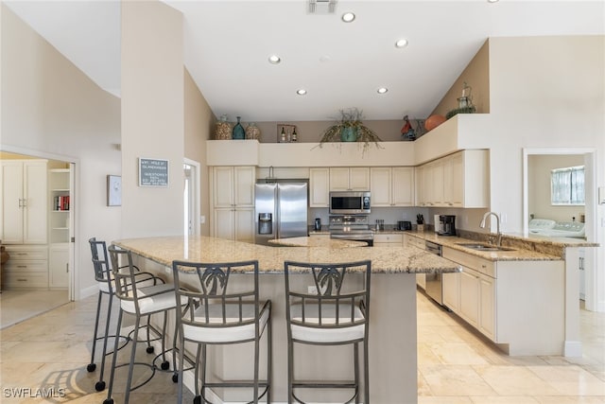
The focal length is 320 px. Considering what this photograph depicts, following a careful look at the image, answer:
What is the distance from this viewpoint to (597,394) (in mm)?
2318

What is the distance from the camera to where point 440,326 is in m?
3.59

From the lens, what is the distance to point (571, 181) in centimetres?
521

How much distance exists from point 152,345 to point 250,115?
398cm

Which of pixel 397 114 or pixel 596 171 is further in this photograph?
pixel 397 114

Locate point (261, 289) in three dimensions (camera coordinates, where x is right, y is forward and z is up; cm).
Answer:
(-27, 206, -56)

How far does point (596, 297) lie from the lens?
3.90m

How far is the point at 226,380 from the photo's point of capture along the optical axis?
205 centimetres

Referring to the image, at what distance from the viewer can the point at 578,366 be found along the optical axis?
2.69m

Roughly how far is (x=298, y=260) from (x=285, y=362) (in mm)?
692

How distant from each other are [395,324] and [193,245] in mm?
1667

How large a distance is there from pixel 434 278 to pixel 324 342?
10.4ft

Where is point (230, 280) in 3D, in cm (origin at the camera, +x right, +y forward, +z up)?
(-47, 205, -51)

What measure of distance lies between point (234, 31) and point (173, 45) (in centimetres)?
76

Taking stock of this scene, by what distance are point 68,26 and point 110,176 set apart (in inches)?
92.0

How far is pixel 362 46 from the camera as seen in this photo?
4.07 meters

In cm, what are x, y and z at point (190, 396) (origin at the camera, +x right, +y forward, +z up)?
(-82, 231, -142)

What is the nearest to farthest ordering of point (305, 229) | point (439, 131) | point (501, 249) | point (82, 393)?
point (82, 393), point (501, 249), point (439, 131), point (305, 229)

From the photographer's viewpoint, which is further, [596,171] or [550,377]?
[596,171]

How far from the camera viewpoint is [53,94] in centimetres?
423

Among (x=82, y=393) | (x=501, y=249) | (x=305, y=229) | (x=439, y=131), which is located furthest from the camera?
(x=305, y=229)

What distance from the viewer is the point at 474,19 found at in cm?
364
